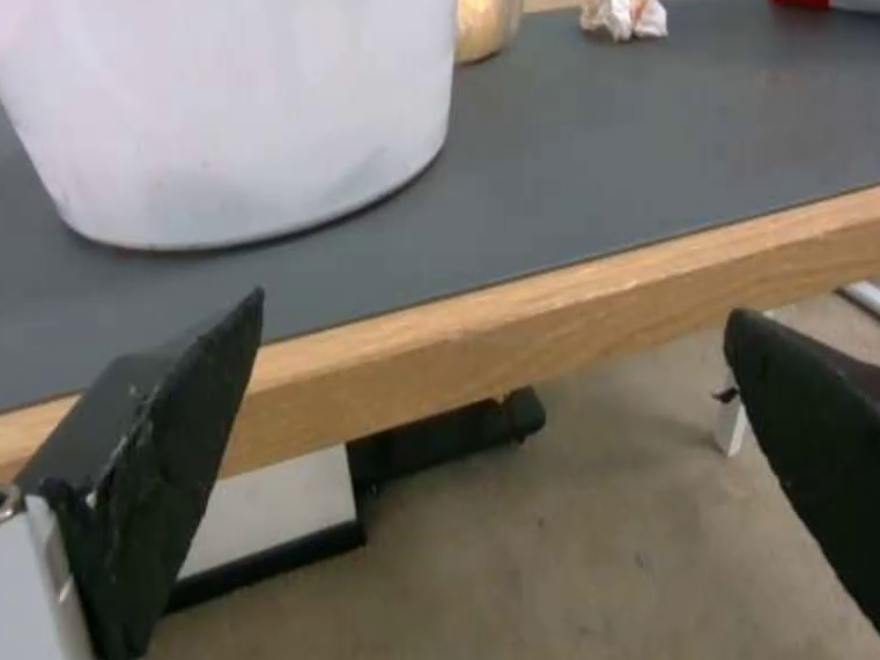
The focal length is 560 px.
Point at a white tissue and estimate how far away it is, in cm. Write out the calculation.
Location: (620, 4)
Endpoints: (583, 1), (658, 1)
Apparent size = 658 - 583 = 75 px
True size: about 6.1 cm
Depth = focal length * true size / apparent size = 560 * 6.1 / 75 = 45.5 cm
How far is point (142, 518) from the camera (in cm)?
7.9
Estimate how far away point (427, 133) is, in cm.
24.4
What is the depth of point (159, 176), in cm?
19.0
